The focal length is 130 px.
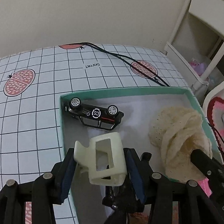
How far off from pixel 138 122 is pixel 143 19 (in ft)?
1.136

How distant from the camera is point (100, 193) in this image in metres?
0.122

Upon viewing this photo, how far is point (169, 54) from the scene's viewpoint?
41.1cm

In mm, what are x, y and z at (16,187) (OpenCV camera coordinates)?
(-60, 48, 53)

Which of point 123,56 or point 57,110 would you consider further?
point 123,56

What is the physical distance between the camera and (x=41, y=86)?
0.615 feet

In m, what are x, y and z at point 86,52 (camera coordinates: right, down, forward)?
(-0.054, -0.133, 0.260)

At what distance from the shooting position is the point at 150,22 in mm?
335

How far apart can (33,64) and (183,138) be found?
0.932ft

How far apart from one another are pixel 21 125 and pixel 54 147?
60 millimetres

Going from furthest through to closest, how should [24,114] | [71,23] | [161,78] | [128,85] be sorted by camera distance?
[71,23] → [161,78] → [128,85] → [24,114]

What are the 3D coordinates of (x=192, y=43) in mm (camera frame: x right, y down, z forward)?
(368, -307, 431)

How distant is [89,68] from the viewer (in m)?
0.232

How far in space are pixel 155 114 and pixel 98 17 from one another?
308mm

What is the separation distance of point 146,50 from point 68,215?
391mm

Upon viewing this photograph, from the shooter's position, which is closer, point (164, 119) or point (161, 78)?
point (164, 119)

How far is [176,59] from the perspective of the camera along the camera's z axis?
0.383 metres

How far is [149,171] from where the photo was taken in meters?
0.082

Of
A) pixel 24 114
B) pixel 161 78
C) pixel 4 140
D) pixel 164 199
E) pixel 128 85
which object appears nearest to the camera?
pixel 164 199

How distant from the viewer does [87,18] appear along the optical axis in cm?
28.6

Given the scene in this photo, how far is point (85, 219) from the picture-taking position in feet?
0.337

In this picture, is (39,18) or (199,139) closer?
(199,139)

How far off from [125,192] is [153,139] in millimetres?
84
